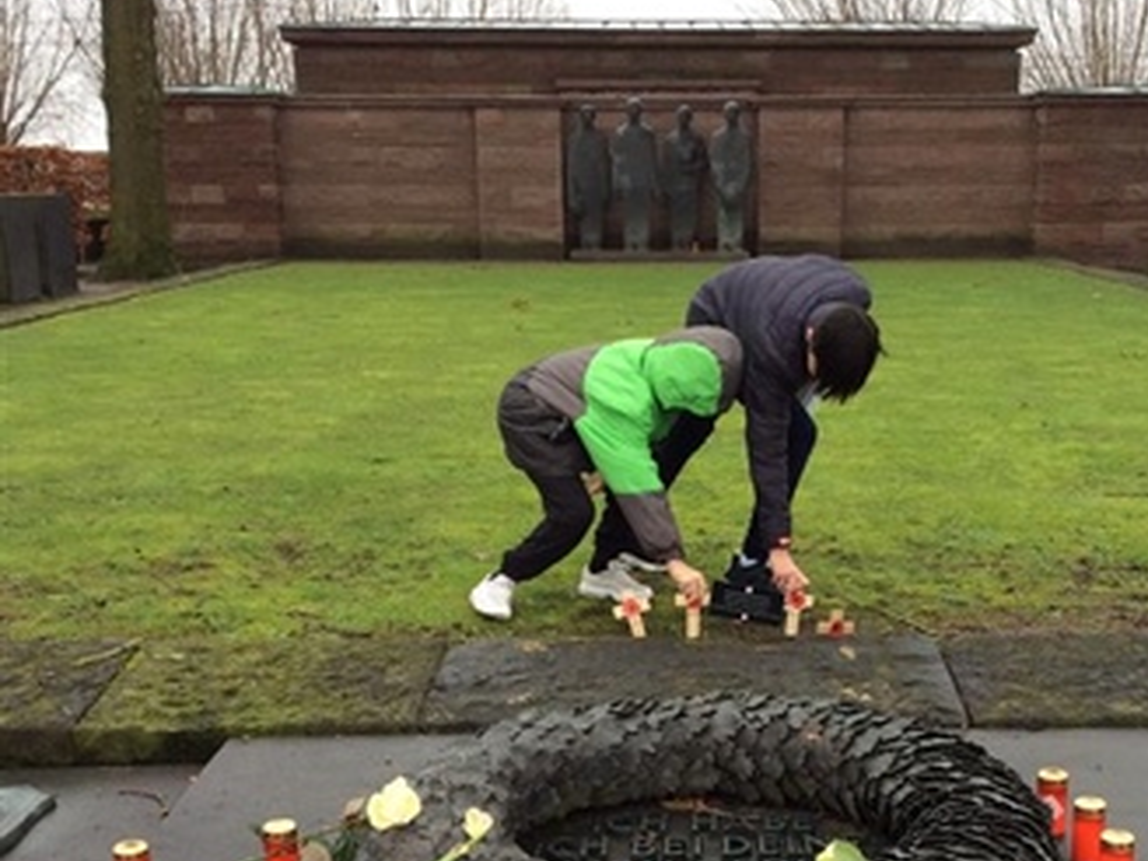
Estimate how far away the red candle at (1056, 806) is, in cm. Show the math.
Endpoints: (1056, 766), (1058, 840)
Physical span ≈ 13.5 cm
Span in pixels = √((1058 - 1056)² + (840 - 766)²) = 74 px
Focal length ≈ 1660 px
Distance from the camera = focal length × physical span / span in pixels = 1660 × 13.5 / 74 = 302.8 cm
